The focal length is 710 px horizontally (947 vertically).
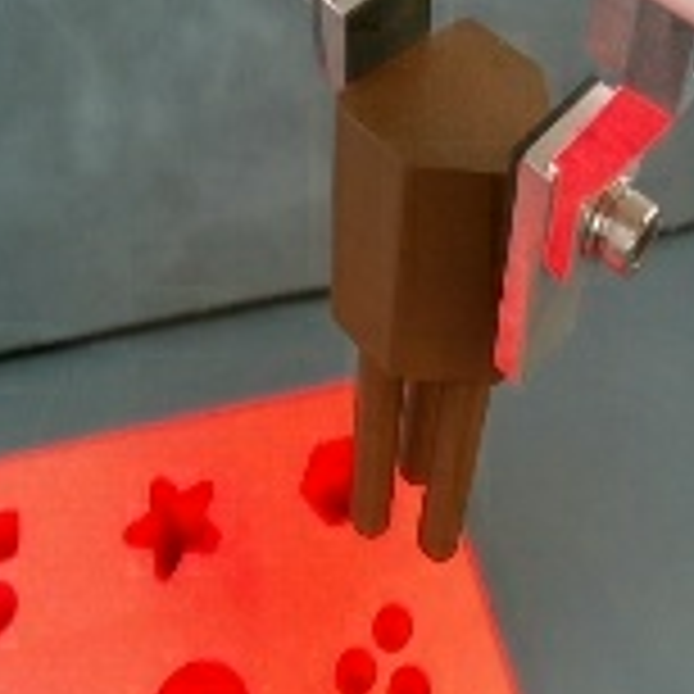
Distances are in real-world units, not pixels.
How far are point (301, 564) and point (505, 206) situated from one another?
0.621 feet

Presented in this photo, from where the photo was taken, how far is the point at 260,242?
429 mm

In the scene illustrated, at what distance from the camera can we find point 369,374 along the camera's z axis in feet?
0.535

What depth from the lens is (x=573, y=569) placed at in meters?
0.343

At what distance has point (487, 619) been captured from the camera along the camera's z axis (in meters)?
0.270

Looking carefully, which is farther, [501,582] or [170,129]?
[170,129]

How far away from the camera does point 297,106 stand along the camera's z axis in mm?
429

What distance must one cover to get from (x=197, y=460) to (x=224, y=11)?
211 mm

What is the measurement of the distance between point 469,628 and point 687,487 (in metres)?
0.174

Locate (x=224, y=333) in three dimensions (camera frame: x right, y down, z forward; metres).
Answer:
(-0.071, -0.006, 0.424)

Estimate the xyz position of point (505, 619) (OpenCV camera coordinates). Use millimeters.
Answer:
(75, 97, 327)

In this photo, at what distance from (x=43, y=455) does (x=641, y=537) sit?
28.7 centimetres

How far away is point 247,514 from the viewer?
296 millimetres

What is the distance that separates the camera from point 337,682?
263mm

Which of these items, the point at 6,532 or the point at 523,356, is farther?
the point at 6,532

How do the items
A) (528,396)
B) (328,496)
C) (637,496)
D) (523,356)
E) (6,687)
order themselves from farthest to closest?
(528,396)
(637,496)
(328,496)
(6,687)
(523,356)

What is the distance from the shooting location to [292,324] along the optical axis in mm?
429

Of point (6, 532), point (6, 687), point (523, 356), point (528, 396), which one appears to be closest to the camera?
point (523, 356)

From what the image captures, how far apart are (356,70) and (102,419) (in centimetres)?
29.2

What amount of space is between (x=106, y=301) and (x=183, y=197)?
62 mm

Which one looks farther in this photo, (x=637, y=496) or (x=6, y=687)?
(x=637, y=496)

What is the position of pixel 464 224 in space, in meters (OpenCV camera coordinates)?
(0.021, -0.016, 0.125)

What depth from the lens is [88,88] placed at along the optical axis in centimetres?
40.7
